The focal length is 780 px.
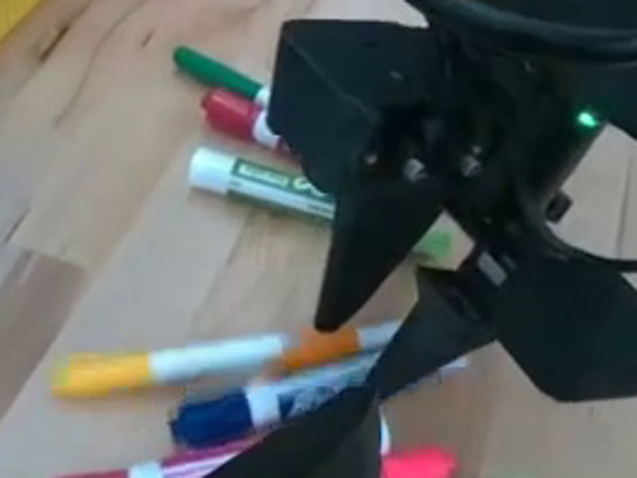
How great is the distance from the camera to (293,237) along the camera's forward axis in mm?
372

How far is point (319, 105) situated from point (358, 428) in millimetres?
140

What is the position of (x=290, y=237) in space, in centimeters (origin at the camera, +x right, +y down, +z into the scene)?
(-1.1, 0.0, 37.2)

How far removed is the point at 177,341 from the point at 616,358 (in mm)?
186

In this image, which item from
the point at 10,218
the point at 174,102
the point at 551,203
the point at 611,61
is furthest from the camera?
the point at 174,102

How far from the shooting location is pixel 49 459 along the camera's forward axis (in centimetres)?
30.3

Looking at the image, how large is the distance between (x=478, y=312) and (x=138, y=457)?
5.58 inches

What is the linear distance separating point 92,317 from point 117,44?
6.27 inches

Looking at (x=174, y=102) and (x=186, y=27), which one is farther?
(x=186, y=27)

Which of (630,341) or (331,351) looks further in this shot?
(331,351)

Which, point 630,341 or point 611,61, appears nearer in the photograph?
point 611,61

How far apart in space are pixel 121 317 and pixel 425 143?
0.561 feet

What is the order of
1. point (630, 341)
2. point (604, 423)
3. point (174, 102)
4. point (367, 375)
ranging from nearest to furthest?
point (630, 341)
point (367, 375)
point (604, 423)
point (174, 102)

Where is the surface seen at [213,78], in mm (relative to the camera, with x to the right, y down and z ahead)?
(-49, -79, 417)

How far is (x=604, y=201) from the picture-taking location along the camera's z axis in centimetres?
40.8

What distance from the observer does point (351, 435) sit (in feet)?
0.29

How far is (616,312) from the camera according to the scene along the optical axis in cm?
21.6

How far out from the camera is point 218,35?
44.6 centimetres

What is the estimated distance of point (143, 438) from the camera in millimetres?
310

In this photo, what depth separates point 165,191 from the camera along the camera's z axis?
1.247 feet

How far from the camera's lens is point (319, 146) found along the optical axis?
0.22 meters

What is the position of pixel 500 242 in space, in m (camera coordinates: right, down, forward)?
(0.059, 0.001, 0.247)

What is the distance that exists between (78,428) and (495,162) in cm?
18.5
